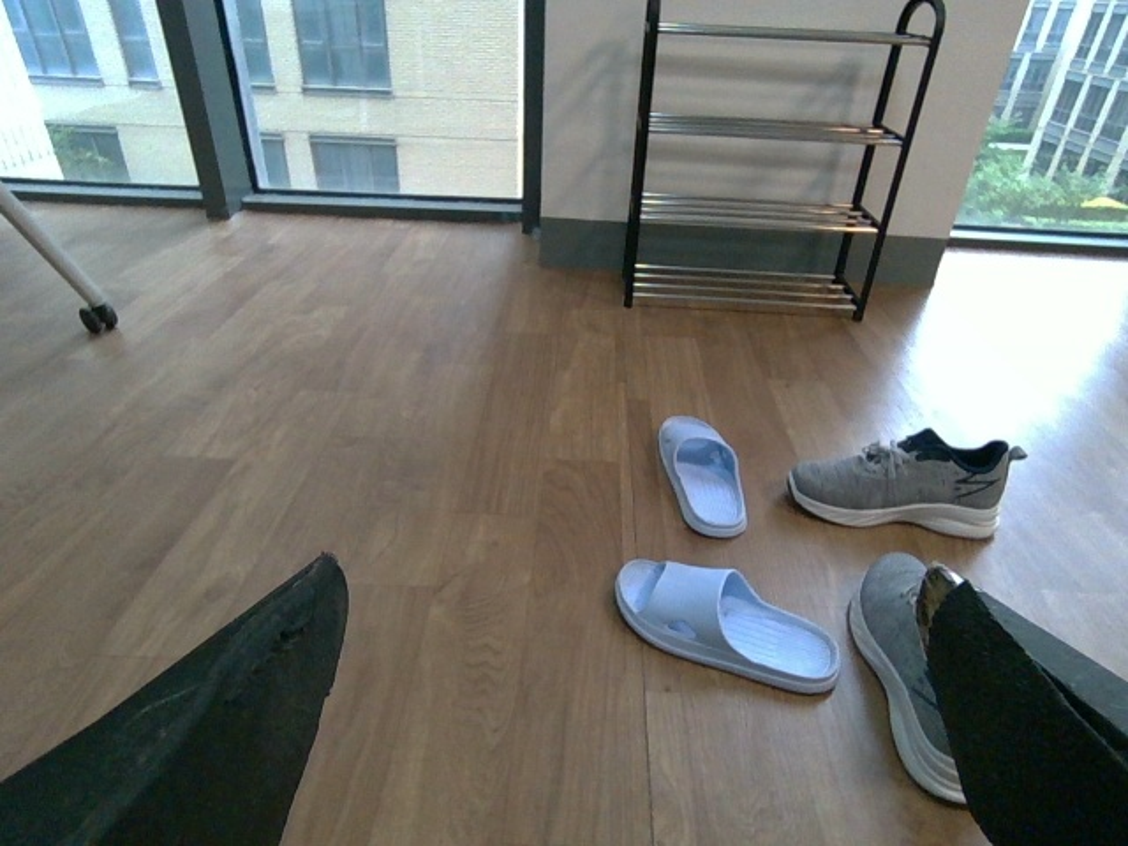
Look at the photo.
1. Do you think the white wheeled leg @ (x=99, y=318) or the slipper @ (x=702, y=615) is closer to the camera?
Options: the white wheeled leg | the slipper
the slipper
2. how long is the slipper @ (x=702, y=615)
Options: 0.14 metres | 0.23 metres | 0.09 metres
0.23 metres
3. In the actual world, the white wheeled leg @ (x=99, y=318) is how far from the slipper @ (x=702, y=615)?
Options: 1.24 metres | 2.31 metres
1.24 metres
